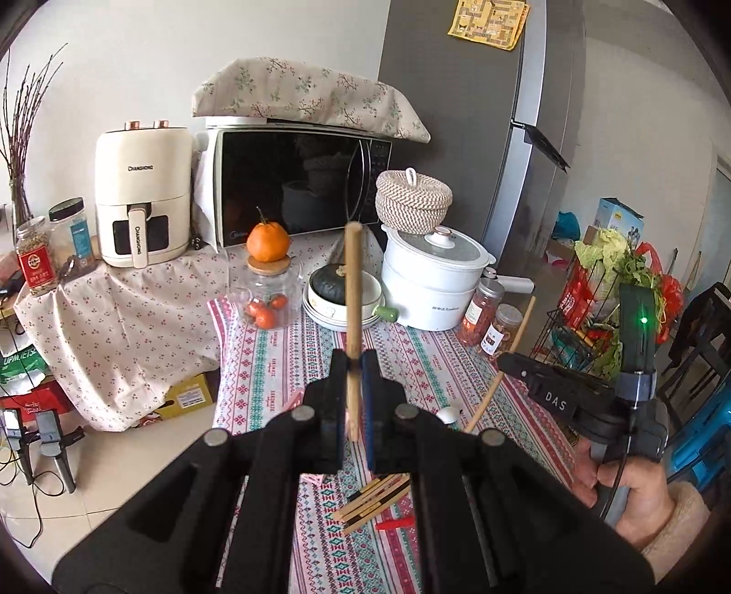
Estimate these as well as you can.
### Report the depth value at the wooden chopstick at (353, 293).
Estimated at 10.6cm.

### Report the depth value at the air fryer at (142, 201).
Estimated at 40.9cm.

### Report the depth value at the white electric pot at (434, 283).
Estimated at 51.8cm.

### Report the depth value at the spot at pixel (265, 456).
Estimated at 5.9cm.

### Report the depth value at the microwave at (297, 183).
Estimated at 57.6cm.

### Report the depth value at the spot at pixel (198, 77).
Estimated at 52.0cm.

